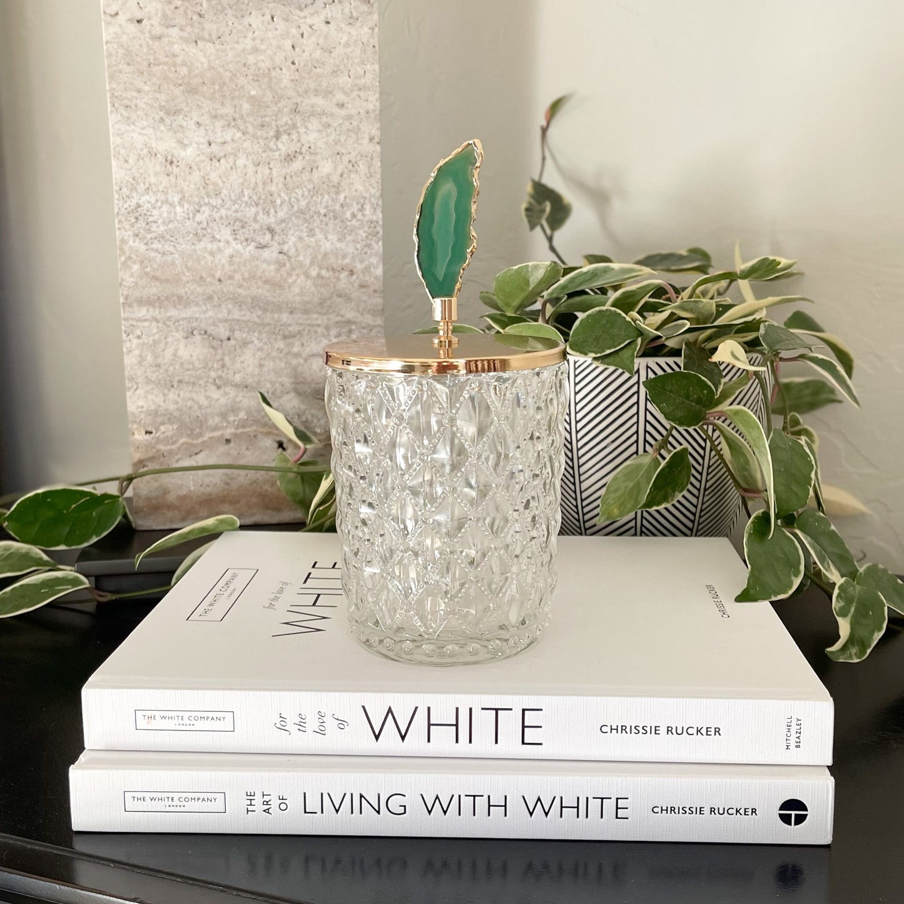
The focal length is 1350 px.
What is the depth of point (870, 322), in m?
0.764
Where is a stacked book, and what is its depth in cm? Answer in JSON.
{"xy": [460, 733], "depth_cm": 47.8}
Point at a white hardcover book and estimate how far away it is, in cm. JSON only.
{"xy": [455, 799], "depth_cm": 47.3}
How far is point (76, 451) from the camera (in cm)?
89.0
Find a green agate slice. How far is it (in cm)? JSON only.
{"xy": [448, 221], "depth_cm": 50.3}
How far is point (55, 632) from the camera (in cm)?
64.4
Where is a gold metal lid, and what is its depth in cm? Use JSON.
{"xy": [445, 356], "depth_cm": 48.1}
